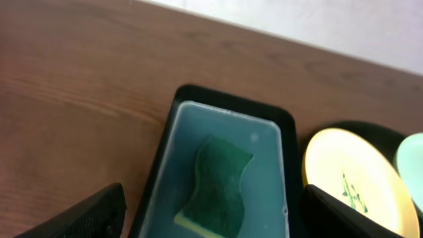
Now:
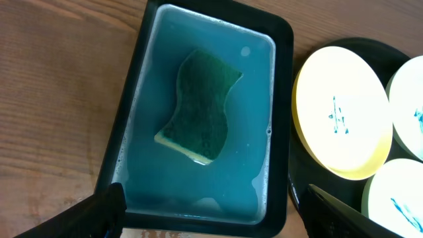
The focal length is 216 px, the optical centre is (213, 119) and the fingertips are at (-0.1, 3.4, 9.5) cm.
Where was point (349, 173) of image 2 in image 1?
out of view
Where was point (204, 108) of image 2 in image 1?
[221, 188]
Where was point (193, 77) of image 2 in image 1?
[210, 159]
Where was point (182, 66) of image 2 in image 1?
[200, 151]
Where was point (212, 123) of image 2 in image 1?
[229, 202]
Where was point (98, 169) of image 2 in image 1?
out of view
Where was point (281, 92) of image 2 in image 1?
[290, 171]
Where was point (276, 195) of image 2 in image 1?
out of view
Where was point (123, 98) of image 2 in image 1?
[149, 180]
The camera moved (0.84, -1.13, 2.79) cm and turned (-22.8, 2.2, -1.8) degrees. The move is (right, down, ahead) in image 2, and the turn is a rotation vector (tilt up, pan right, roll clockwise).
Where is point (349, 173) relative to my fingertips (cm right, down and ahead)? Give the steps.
Same point in image 1: out of view, so can't triangulate
Depth by eye ≈ 27.8 cm
Right of the camera ≈ 17.8 cm
Down from the camera ≈ 7.1 cm
From the fingertips = (right, down, depth) - fingertips = (17.8, 7.1, 27.8) - (-0.1, 3.4, 9.5) = (17.9, 3.7, 18.3) cm
Between the fingers? no
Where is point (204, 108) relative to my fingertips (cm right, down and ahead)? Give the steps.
Same point in image 1: (221, 188)
Lens distortion: small
With the camera's turn undone = (221, 188) rotated by (22.8, -2.2, 1.8) degrees = (212, 100)
Disparity in x = 212 - 204 = 8 px, too small to triangulate
Depth by eye ≈ 23.5 cm
Right of the camera = (x - centre x) · depth / focal length = (204 - 213) · 23.5 / 216 = -1.0 cm
Down from the camera = (y - centre y) · depth / focal length = (108 - 119) · 23.5 / 216 = -1.2 cm
From the fingertips = (right, down, depth) - fingertips = (-1.0, -1.2, 23.5) - (-0.1, 3.4, 9.5) = (-0.9, -4.6, 14.0) cm
Between the fingers? no
